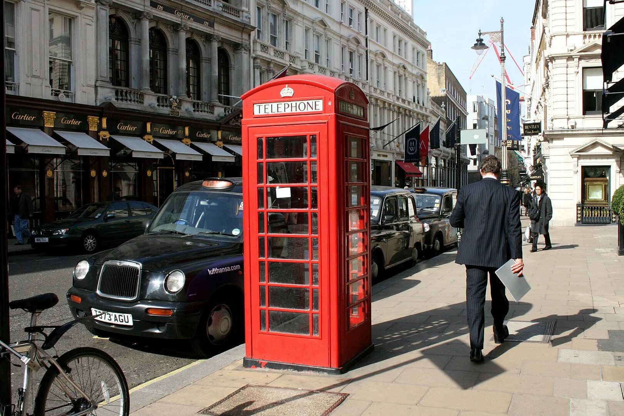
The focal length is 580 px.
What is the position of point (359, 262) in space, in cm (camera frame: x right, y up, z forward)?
(46, -52, 558)

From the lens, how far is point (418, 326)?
6891 mm

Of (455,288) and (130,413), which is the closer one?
(130,413)

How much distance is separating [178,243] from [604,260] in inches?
415

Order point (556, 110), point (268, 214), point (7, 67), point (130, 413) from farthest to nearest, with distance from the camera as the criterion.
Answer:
point (556, 110) > point (7, 67) > point (268, 214) > point (130, 413)

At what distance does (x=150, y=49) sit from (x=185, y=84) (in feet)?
7.57

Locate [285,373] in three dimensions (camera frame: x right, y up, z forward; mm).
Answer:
(-235, -1480, 5203)

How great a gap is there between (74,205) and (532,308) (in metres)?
20.0

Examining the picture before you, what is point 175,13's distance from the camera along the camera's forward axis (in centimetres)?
2800

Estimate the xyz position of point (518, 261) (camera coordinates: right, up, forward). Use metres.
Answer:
(1.90, -0.50, 5.38)

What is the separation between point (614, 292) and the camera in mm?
8922

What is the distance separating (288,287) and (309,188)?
2.98ft

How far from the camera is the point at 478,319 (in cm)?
536

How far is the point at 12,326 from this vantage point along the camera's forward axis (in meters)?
7.41

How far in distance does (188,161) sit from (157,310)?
80.1ft

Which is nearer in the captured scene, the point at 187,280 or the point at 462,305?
the point at 187,280

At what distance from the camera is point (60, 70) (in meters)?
23.0

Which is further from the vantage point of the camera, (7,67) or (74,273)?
(7,67)

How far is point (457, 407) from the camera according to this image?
13.9 ft

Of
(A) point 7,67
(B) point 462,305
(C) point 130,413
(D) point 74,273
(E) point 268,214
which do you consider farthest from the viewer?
(A) point 7,67

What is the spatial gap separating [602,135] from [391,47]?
3057 cm

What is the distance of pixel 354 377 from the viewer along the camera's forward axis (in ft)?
16.5

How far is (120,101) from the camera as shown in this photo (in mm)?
25188
